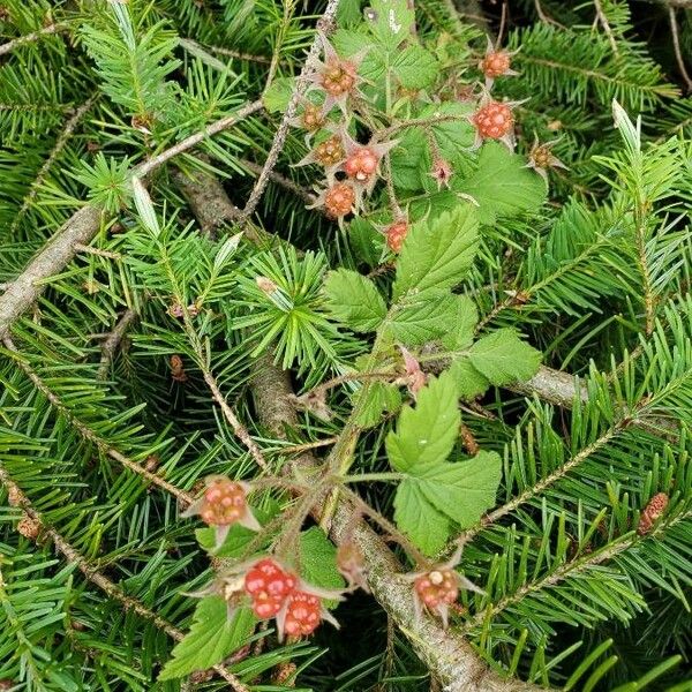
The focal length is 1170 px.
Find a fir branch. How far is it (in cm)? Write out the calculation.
Location: (574, 569)
Edge pixels: (461, 629), (690, 513)
Size in the image = sqrt((690 - 461)^2 + (629 - 513)^2) = 257 px
Physical size: about 6.5 cm
Depth = focal length * physical size / size in the image = 1170 * 6.5 / 257 = 29.6 cm
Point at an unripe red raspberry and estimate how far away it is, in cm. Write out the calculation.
Location: (223, 503)
Edge pixels: (207, 523), (238, 483)
Size in the image = sqrt((238 - 207)^2 + (523 - 483)^2) = 51 px
Physical size: about 1.1 cm
Depth = focal length * physical size / size in the image = 1170 * 1.1 / 51 = 25.2 cm
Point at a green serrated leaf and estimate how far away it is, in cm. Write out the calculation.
Location: (426, 427)
Edge pixels: (399, 469), (453, 380)
Size in the image = sqrt((453 - 399)^2 + (469 - 380)^2) = 104 px
Physical size: about 2.4 cm
Depth = focal length * physical size / size in the image = 1170 * 2.4 / 104 = 27.0 cm
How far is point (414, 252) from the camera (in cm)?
29.2
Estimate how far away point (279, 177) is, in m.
0.384
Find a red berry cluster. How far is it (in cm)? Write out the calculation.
Location: (269, 587)
Edge pixels: (265, 618), (271, 559)
Size in the image = sqrt((271 - 265)^2 + (618 - 559)^2) = 59 px
Physical size: about 1.3 cm
Depth = focal length * physical size / size in the image = 1170 * 1.3 / 59 = 25.8 cm
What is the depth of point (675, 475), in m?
0.310
